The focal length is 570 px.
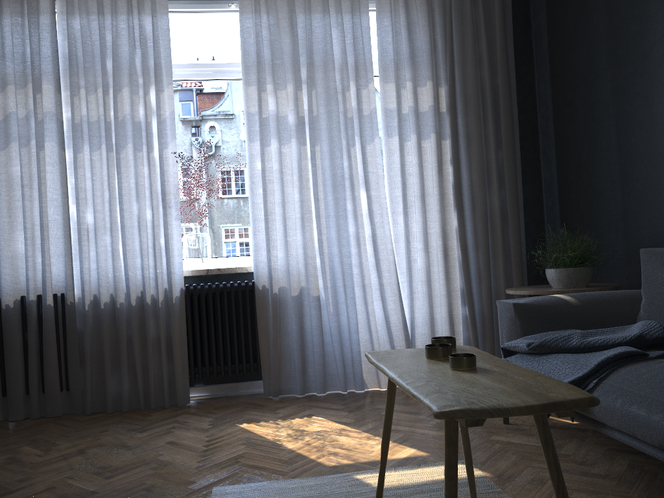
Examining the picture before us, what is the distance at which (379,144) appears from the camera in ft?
12.3

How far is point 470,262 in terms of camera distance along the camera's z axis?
12.4ft

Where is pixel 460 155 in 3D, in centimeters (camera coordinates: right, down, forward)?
(84, -67, 378)

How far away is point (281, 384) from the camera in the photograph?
12.0 ft

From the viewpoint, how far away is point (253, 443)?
2.70m

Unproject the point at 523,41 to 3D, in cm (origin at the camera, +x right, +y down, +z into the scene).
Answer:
(136, -154, 408)

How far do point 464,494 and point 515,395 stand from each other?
1041mm

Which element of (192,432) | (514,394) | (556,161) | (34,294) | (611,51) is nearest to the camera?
(514,394)

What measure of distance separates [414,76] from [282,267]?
1518 mm

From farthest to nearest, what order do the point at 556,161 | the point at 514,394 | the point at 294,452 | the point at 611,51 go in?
the point at 556,161 > the point at 611,51 > the point at 294,452 > the point at 514,394

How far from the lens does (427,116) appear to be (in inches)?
148

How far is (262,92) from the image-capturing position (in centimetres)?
361

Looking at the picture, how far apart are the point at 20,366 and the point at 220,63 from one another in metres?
2.35

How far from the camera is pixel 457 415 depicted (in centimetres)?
101

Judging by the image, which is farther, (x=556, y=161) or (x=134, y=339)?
(x=556, y=161)

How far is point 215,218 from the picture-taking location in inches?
157

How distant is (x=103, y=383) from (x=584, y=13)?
145 inches

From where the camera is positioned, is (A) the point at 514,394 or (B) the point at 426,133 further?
(B) the point at 426,133

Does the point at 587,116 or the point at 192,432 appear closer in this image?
the point at 192,432

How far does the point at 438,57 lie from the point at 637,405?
107 inches

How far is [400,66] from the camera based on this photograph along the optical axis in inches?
147

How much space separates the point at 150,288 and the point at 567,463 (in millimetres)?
2489

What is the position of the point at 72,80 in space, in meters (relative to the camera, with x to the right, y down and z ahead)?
(-1.56, -1.07, 3.47)
